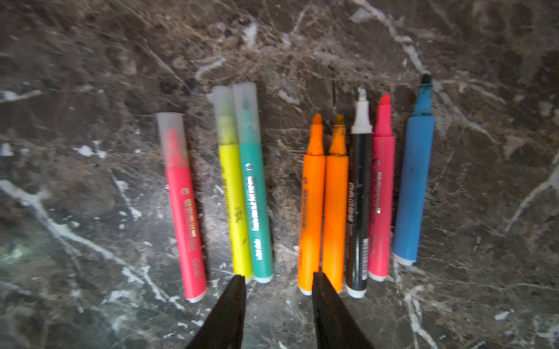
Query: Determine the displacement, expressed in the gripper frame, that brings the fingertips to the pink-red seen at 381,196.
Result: right: 6.9 cm; up: 1.5 cm; forward: 5.1 cm
